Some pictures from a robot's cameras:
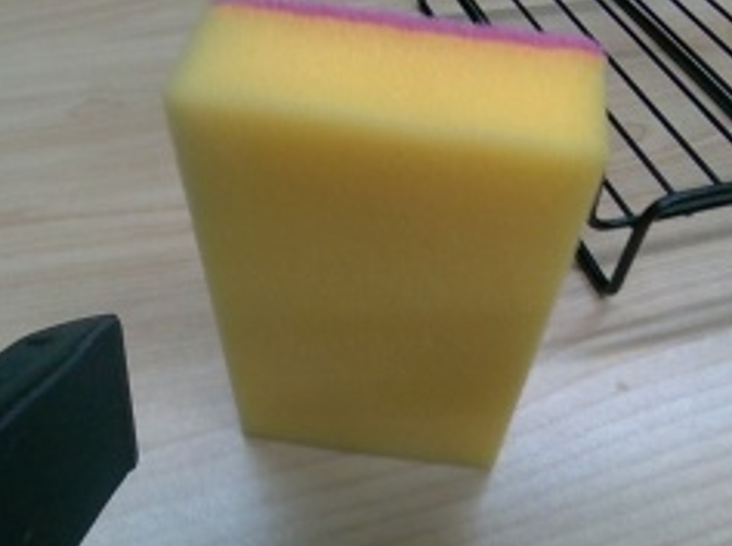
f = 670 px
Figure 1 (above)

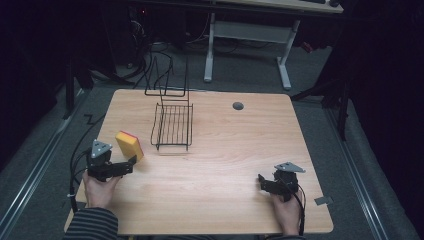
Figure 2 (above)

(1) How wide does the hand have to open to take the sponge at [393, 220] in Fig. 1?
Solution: about 2.6 inches
